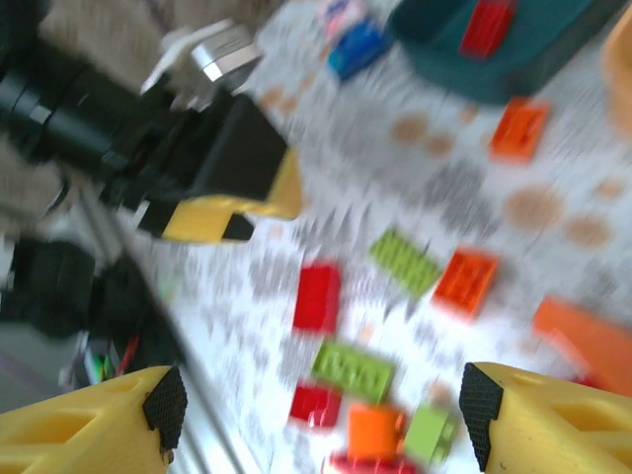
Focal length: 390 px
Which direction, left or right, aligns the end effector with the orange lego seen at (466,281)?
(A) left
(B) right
(B)
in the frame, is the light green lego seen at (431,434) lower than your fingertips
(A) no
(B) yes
(B)
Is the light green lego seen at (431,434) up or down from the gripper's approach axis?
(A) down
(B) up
(A)
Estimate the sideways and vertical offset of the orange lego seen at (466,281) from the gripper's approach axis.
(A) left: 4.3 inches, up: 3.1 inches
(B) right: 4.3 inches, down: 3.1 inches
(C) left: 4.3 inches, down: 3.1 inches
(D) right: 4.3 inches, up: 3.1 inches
(B)
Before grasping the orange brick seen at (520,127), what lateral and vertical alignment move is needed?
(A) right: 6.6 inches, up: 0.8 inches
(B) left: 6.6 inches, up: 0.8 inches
(A)
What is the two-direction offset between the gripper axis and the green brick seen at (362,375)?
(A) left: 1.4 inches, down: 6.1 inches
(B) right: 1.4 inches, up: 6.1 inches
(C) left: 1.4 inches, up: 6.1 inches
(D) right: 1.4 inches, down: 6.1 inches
(D)
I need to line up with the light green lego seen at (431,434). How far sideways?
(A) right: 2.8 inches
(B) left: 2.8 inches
(A)
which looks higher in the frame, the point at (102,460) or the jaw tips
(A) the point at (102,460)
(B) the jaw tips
(B)
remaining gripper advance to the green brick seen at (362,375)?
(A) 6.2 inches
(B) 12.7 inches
(A)
